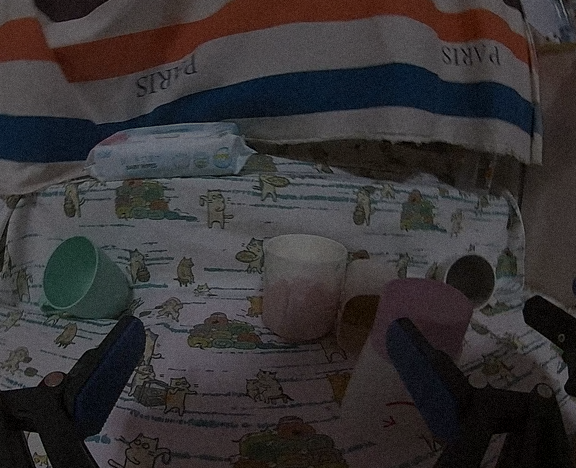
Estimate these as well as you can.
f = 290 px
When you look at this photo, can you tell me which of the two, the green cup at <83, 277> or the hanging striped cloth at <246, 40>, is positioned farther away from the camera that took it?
The hanging striped cloth.
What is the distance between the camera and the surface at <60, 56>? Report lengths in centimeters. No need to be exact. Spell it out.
Twenty-four centimetres.
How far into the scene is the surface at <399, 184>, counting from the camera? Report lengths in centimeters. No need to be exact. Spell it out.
Forty-one centimetres.
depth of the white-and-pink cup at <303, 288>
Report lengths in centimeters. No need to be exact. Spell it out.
Twenty-five centimetres.
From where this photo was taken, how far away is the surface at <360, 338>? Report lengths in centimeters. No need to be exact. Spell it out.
Twenty-six centimetres.
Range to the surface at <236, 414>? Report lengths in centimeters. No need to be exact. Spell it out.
Eighteen centimetres.
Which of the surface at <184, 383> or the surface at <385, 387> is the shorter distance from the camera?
The surface at <385, 387>.
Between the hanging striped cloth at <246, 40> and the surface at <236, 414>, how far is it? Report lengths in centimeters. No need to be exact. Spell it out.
Forty-four centimetres.
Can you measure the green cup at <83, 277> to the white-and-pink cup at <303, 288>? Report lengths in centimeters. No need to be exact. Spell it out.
Twenty-seven centimetres.
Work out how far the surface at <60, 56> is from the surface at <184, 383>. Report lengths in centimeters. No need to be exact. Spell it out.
Forty-four centimetres.
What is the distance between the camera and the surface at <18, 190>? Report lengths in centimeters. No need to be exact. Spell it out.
Twenty-five centimetres.
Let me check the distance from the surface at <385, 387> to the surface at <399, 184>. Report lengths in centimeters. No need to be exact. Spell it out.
Thirty-three centimetres.
